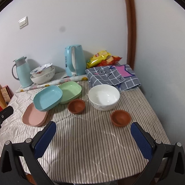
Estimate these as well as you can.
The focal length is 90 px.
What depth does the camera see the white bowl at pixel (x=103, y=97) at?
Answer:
14.6 inches.
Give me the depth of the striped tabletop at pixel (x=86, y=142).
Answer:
9.7 inches.
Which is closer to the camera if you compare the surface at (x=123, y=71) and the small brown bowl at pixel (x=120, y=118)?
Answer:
The small brown bowl at pixel (x=120, y=118).
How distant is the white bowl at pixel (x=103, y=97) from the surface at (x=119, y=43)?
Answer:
18.8 inches.
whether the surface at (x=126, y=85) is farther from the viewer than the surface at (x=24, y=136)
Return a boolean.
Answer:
True
